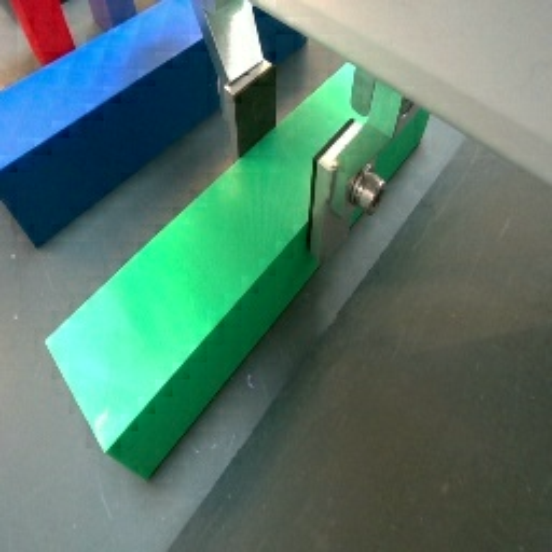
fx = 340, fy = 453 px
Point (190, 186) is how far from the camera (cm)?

18.3cm

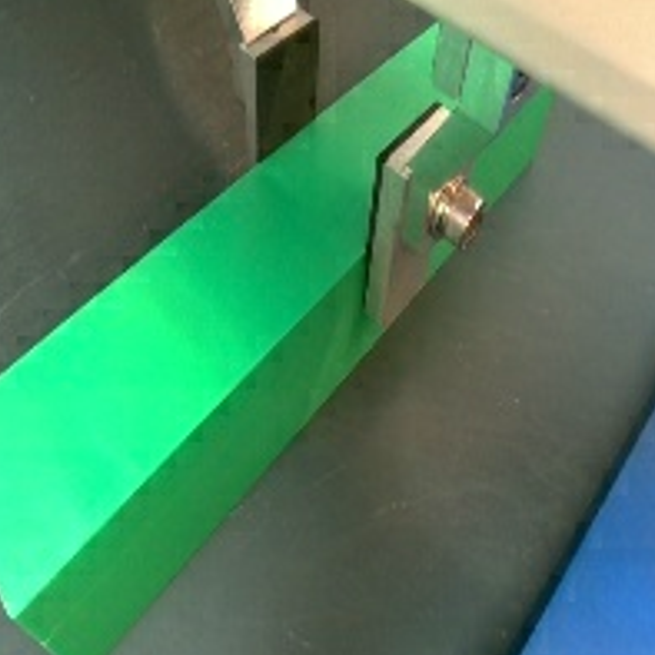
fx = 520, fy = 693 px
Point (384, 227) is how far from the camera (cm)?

12.9cm

